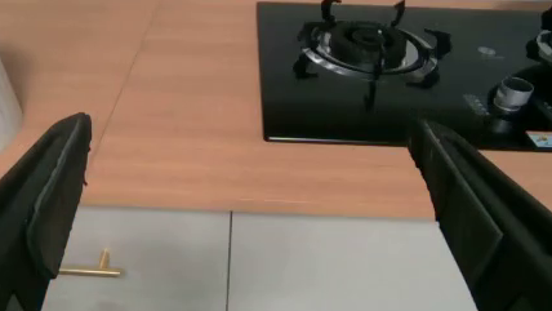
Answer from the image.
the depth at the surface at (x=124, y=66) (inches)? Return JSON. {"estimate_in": 21.0}
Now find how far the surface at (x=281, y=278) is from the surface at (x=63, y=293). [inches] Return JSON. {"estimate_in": 12.7}
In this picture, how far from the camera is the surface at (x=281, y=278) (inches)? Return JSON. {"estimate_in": 22.0}
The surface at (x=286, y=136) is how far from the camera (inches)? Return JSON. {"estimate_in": 18.4}
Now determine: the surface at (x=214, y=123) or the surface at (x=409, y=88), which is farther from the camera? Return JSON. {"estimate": "surface at (x=409, y=88)"}
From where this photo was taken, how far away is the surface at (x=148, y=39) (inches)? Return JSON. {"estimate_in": 23.5}
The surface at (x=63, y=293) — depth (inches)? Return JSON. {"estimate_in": 23.2}
